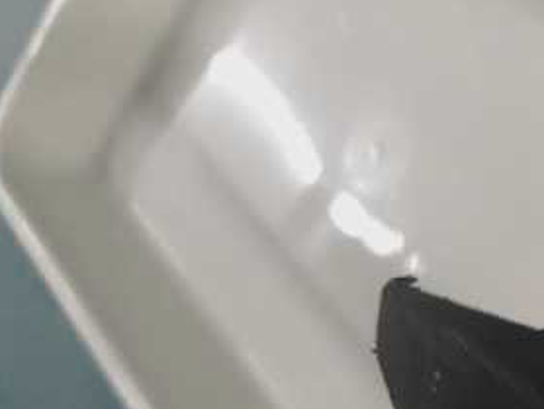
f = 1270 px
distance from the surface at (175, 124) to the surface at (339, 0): 8.2 cm.
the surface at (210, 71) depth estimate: 46.6 cm.
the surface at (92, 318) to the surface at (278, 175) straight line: 8.1 cm.
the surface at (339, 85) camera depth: 42.2 cm.
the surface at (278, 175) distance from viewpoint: 43.3 cm.
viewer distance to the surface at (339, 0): 42.9 cm.
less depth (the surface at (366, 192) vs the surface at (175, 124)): The surface at (366, 192).
